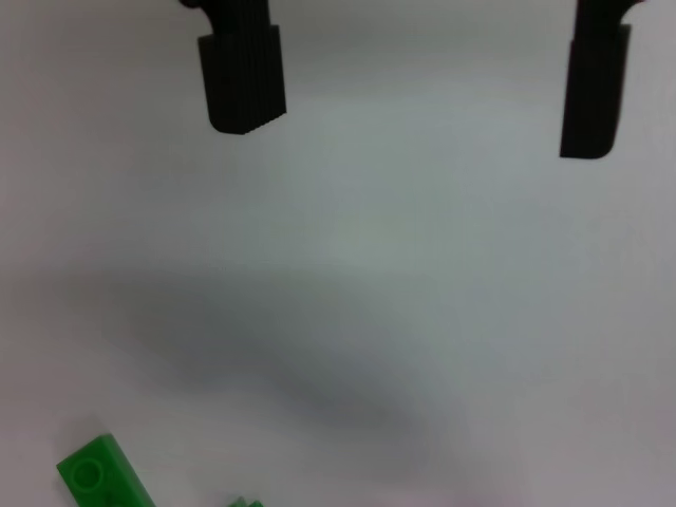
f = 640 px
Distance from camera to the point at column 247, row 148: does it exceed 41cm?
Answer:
No
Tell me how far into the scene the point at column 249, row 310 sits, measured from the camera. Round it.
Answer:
21cm
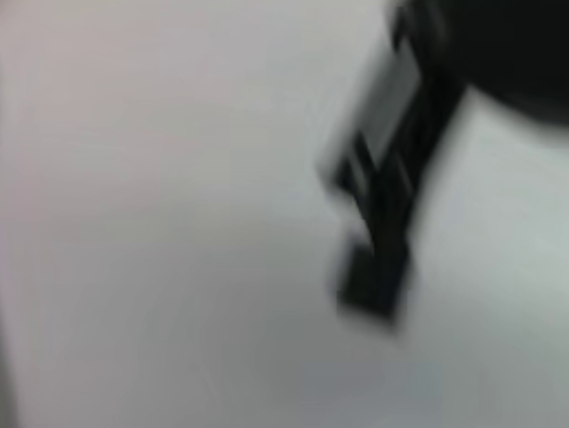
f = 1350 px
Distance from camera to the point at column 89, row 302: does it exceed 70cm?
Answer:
No
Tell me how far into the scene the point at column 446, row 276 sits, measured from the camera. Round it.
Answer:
48cm
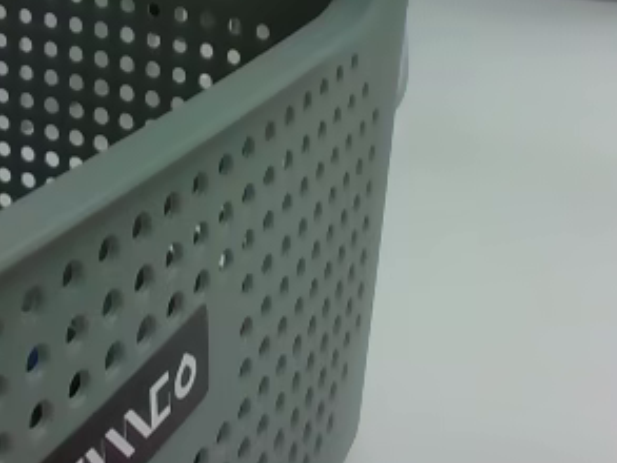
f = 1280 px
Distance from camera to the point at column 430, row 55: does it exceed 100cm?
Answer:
No
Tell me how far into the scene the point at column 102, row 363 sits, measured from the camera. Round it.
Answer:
21cm
